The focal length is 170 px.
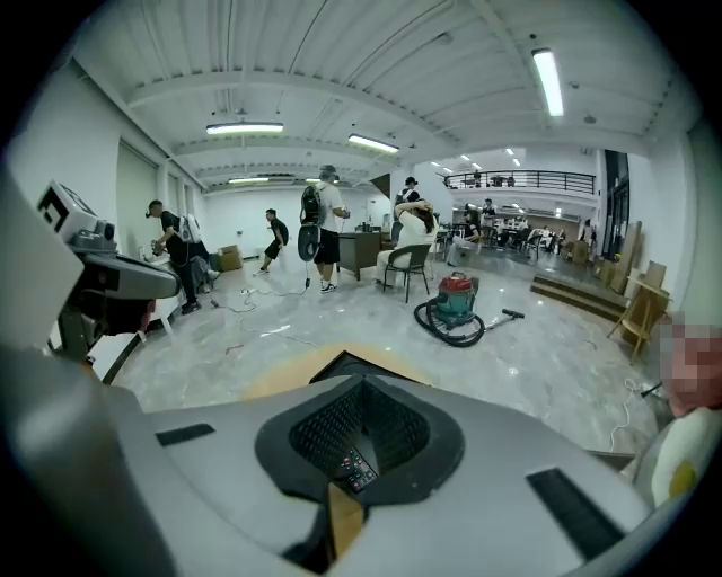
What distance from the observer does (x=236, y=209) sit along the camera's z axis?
4.630 metres

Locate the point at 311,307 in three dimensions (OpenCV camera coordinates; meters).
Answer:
(-0.594, 0.189, 1.908)

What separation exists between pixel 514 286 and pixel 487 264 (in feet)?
3.340

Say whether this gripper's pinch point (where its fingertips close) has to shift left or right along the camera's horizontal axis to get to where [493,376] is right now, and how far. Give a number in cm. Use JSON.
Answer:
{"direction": "right", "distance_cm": 84.9}

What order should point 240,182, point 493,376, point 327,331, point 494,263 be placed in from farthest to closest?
1. point 240,182
2. point 494,263
3. point 327,331
4. point 493,376

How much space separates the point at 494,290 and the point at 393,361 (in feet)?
8.239

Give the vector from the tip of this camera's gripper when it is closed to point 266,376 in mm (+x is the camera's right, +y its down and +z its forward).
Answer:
(-289, 212, 342)

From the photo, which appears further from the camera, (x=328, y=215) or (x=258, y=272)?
(x=258, y=272)

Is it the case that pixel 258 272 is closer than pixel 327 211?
No

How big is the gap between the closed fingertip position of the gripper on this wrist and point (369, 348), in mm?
496

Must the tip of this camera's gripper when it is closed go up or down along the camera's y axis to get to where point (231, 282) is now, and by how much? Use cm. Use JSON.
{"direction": "up", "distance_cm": 22.3}

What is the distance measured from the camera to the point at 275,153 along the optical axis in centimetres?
330.9

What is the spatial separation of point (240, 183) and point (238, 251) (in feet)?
8.416

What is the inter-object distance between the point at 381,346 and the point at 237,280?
10.985ft

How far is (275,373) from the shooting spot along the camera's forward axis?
1.520ft

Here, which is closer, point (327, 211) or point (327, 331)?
point (327, 331)

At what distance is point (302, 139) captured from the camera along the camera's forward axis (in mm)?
2818

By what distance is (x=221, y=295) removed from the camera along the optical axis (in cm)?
230.0

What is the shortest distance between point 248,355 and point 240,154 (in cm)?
465.3

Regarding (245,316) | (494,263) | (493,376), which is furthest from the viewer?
(494,263)

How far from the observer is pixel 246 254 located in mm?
5240

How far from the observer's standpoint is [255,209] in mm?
4950

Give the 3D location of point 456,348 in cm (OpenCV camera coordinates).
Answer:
(70.9, 44.6, 117.8)

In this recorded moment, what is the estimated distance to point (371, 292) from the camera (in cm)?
226.2

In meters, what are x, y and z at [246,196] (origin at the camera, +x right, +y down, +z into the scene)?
(-3.962, -3.187, 4.673)

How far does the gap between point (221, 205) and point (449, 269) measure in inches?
274.88

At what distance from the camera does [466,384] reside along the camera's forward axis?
86.6 cm
